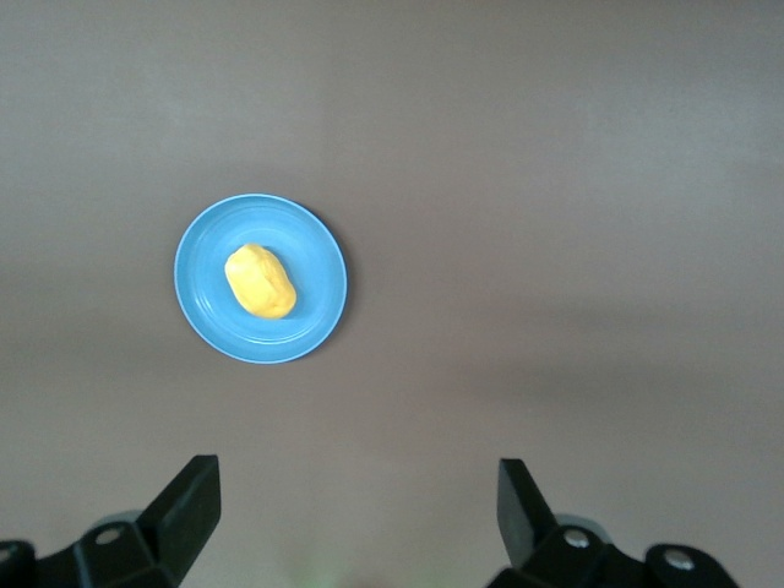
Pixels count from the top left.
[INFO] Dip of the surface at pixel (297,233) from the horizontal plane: 8 deg
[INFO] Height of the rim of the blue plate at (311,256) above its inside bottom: 0.017 m
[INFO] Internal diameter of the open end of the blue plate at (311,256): 0.187 m
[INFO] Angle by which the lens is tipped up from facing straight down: 11 deg
